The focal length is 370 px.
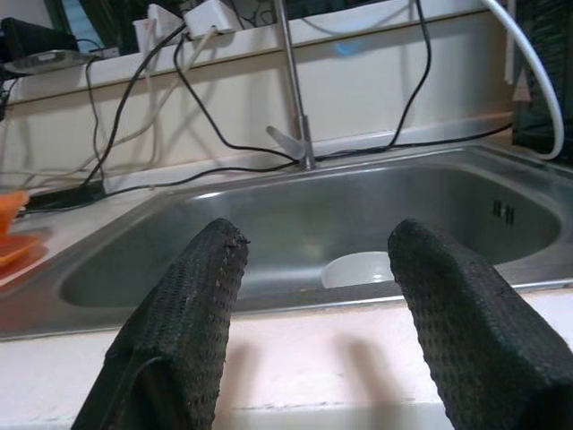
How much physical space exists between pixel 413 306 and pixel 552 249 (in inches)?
8.21

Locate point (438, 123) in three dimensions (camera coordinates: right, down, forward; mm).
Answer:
(265, -163, 641)

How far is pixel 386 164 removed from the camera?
0.574 metres

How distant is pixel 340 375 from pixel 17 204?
45.8cm

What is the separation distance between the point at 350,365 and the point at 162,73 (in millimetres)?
614

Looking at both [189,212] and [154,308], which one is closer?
[154,308]

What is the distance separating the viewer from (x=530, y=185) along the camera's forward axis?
0.374 m

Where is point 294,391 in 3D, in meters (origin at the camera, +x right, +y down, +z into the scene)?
(0.002, 0.080, 0.163)

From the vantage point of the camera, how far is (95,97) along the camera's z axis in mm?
662

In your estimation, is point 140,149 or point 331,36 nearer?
point 331,36

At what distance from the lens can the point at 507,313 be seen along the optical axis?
0.200 feet

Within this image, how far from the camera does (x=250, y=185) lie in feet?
1.975

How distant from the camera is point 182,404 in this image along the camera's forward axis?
6.0 centimetres

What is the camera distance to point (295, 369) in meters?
0.175

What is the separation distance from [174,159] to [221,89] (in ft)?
0.552

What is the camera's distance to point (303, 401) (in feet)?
0.516

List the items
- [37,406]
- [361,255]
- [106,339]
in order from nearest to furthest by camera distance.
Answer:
[37,406], [106,339], [361,255]

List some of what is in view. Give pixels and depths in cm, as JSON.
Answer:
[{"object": "bowl", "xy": [358, 267], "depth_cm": 54.9}]
